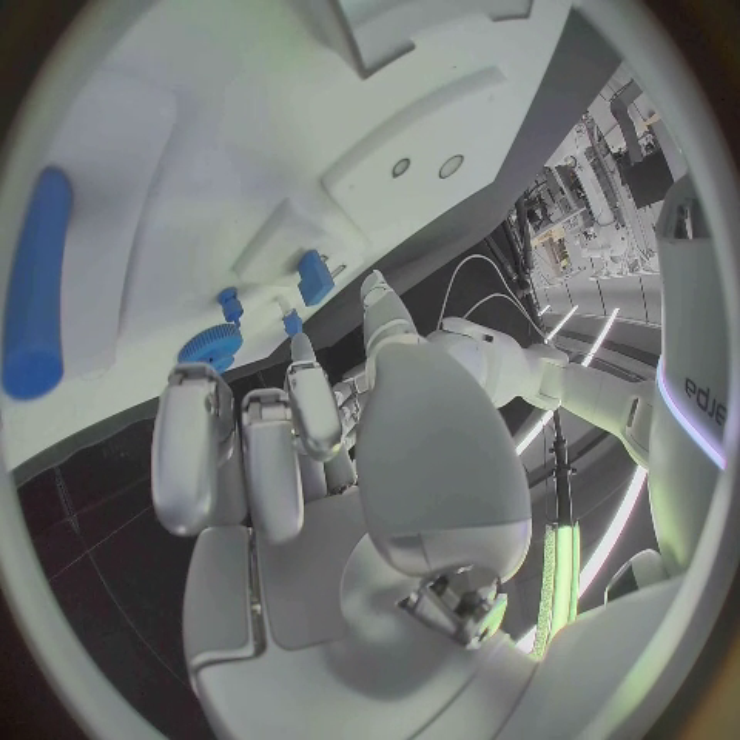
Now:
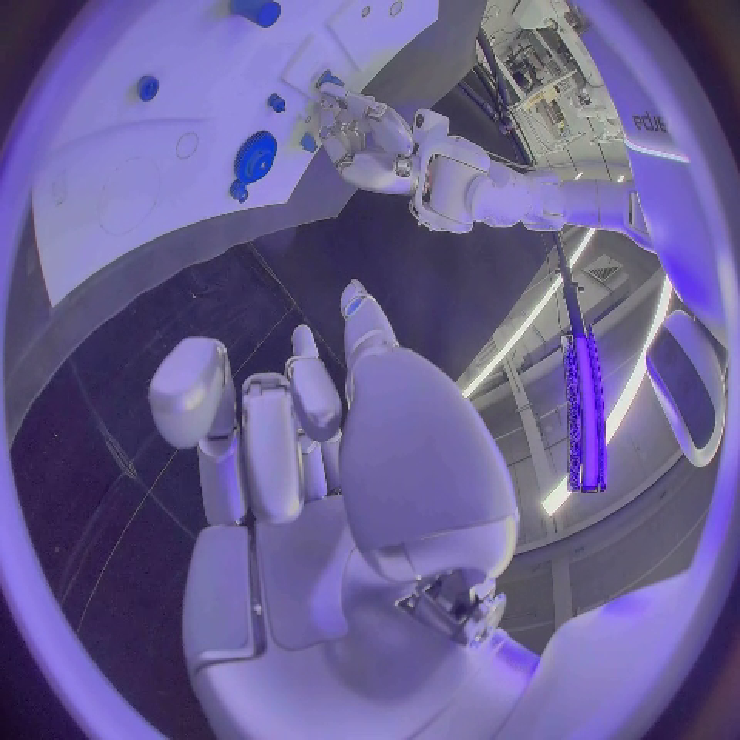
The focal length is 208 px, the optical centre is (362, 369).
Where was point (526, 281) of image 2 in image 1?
[516, 428]
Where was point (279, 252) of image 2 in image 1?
hidden
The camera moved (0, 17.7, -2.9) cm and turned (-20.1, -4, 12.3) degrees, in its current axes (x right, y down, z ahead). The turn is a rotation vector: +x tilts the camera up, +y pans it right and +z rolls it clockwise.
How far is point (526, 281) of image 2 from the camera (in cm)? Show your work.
Same point in image 1: (516, 428)
Lens distortion: too large to triangulate
Depth ≈ 117.1 cm
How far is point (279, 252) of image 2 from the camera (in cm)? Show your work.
Same point in image 1: hidden, so can't triangulate
Depth ≈ 84.0 cm
